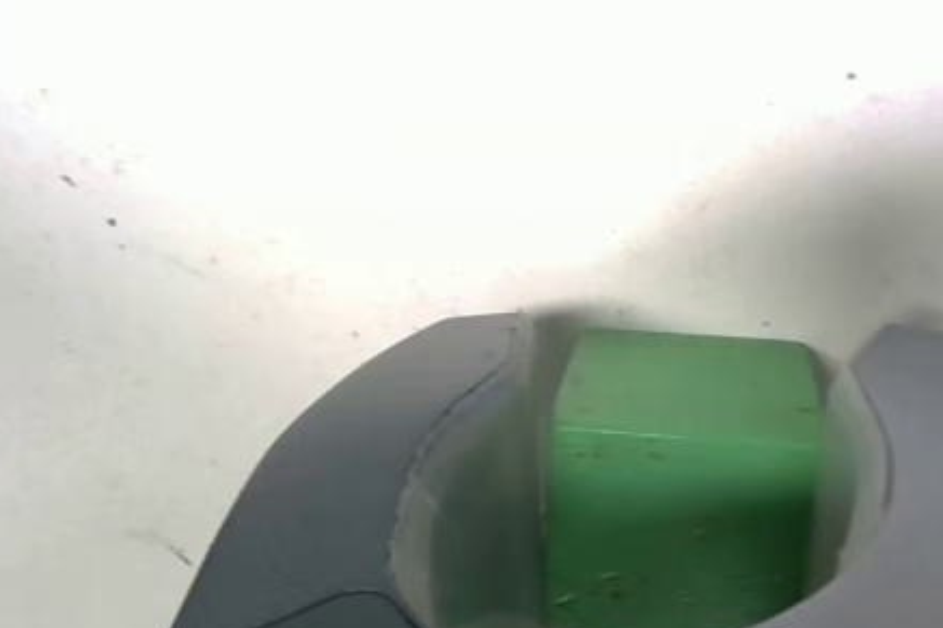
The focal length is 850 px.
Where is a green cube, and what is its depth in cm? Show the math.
Location: (685, 462)
Edge pixels: (551, 481), (812, 497)
Apparent span = √((812 - 551)² + (497 - 481)²) = 261 px
Actual span ≈ 3.7 cm
Distance = focal length × actual span / apparent span = 850 × 3.7 / 261 = 12.0 cm
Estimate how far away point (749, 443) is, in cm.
11.8
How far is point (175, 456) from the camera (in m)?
0.192
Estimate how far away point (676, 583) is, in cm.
12.7
